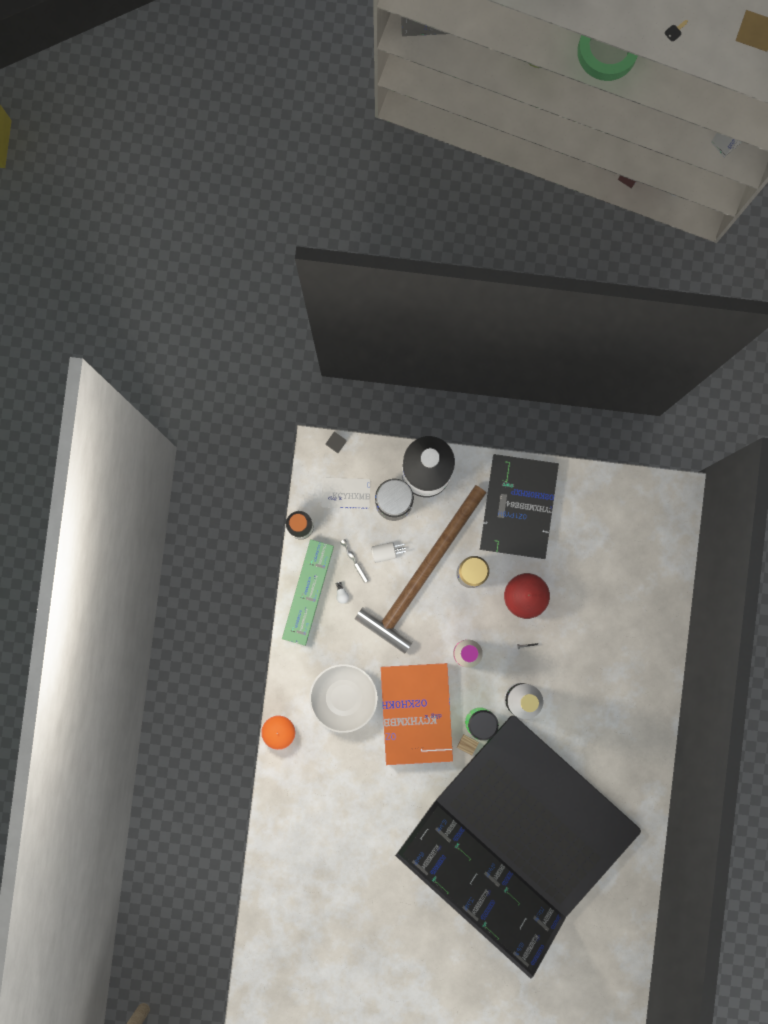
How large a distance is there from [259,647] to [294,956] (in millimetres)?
1086

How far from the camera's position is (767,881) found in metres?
4.565

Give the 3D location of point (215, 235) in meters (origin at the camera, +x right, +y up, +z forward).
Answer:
(-0.384, 0.630, 4.656)

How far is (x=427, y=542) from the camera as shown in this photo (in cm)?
368.0

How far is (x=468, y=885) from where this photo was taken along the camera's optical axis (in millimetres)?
3527

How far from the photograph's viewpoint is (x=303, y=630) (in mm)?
3632

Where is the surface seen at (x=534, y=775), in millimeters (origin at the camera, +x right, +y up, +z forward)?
(268, -469, 3642)

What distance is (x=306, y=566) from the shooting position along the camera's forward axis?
363.9cm

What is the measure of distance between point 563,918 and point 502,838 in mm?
176

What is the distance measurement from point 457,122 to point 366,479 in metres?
1.300

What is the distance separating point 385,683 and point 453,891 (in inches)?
15.33

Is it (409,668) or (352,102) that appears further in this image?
(352,102)

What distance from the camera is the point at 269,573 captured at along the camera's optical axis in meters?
4.608

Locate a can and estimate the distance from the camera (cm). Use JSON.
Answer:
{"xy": [472, 572], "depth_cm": 354.3}

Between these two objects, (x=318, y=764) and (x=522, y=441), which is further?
(x=522, y=441)

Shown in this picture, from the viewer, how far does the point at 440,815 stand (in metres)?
3.615

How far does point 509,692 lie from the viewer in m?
3.564
